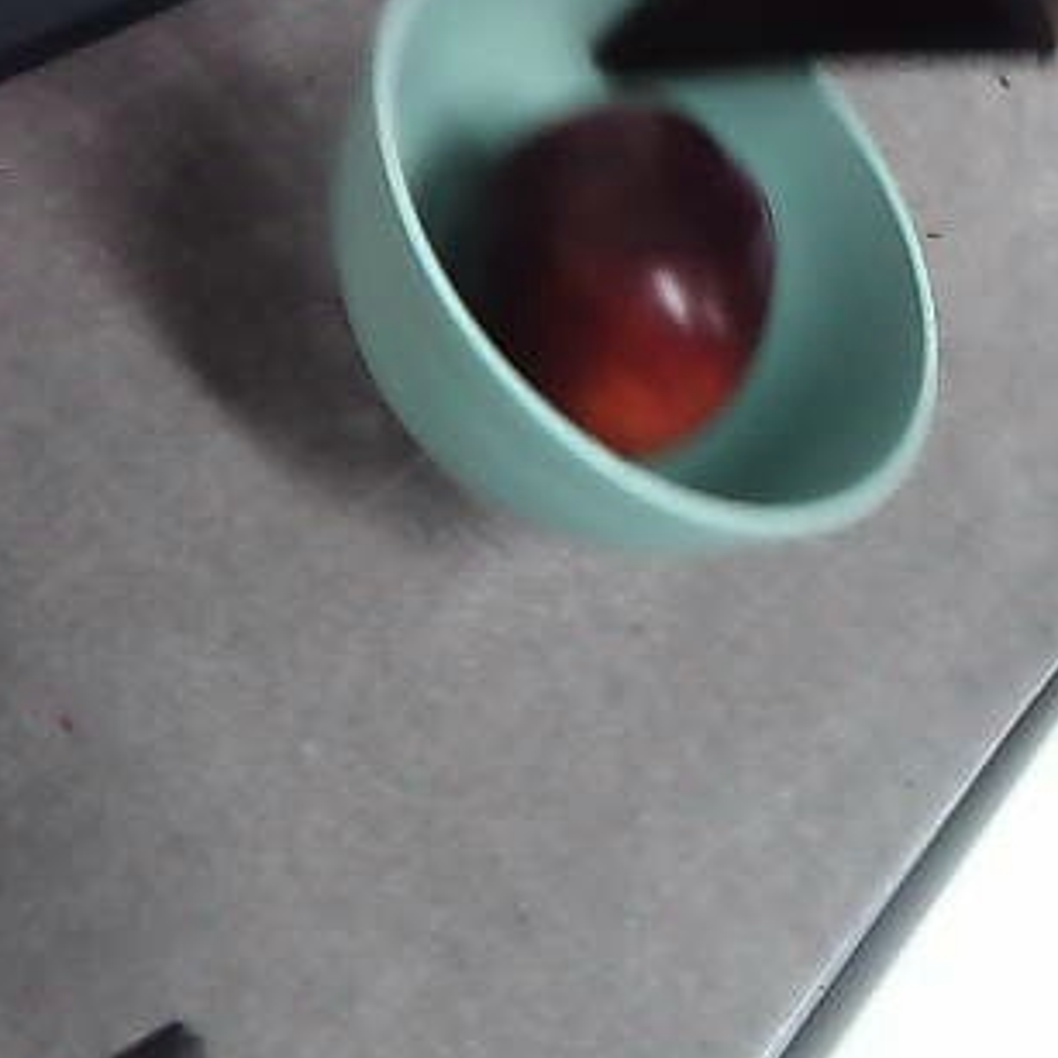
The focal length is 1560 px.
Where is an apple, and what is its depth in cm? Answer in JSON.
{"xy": [628, 260], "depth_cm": 28.3}
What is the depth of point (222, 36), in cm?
34.8
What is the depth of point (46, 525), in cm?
29.5
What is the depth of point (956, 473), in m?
0.418
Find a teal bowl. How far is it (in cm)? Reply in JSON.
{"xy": [504, 1], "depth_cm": 29.1}
